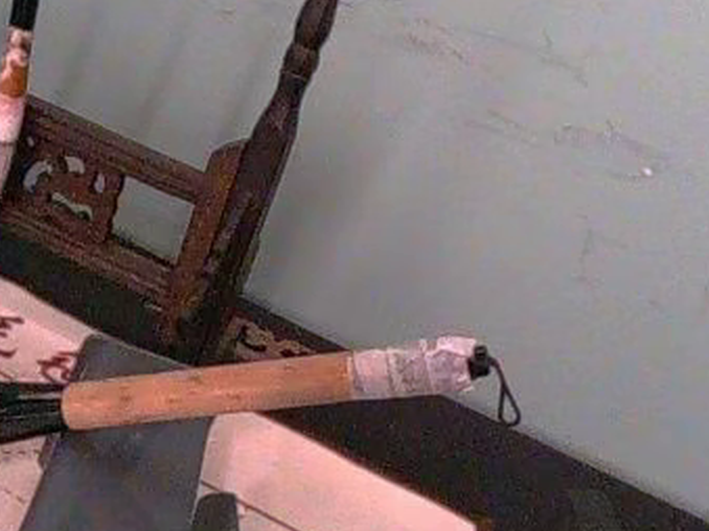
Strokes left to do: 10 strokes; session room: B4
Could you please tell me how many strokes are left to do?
10 strokes
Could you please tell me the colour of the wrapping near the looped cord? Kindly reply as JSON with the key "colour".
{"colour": "white"}
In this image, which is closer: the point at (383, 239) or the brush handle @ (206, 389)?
brush handle @ (206, 389)
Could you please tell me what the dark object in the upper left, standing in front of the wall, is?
It is a carved wooden frame with a turned post.
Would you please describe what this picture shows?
A large brush with a light wooden handle lies across a dark bar and pale paper, with a dark carved wooden frame and a plain greyish wall behind it.
